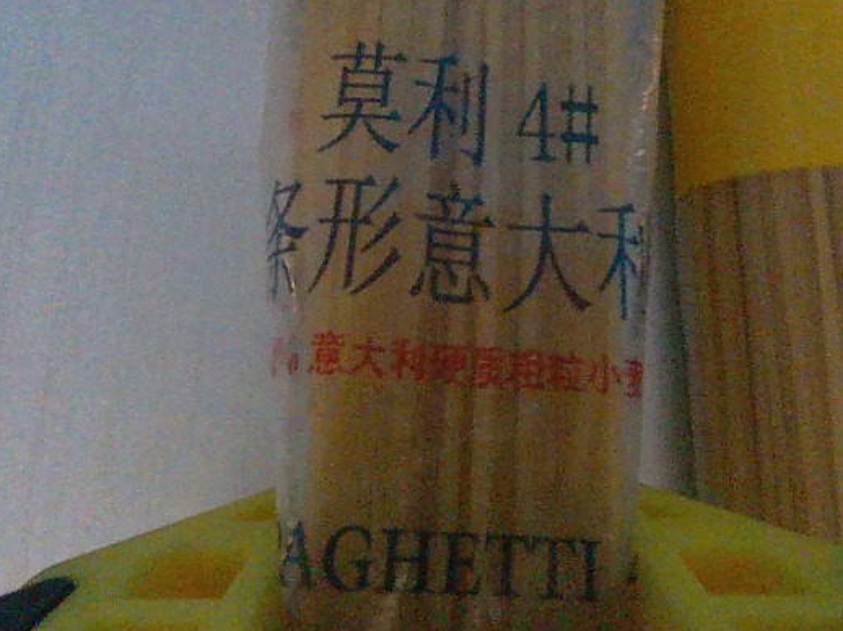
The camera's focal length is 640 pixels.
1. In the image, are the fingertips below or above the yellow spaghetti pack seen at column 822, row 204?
The fingertips appear below the yellow spaghetti pack seen at column 822, row 204 in the image.
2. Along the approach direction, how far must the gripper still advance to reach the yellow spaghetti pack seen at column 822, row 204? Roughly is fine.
Something like 4 cm.
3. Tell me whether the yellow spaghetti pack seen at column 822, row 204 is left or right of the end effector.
Easy: right.
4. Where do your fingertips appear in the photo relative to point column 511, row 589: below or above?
The fingertips appear above point column 511, row 589 in the photo.
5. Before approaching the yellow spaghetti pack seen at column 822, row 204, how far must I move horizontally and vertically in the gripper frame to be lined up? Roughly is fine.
To center the yellow spaghetti pack seen at column 822, row 204 on the tool axis, the gripper moves 6 cm right and 3 cm up.
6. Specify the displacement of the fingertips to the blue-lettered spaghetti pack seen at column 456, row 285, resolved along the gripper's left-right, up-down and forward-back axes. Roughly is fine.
0 cm left, 4 cm up and 1 cm back in the hand's frame.
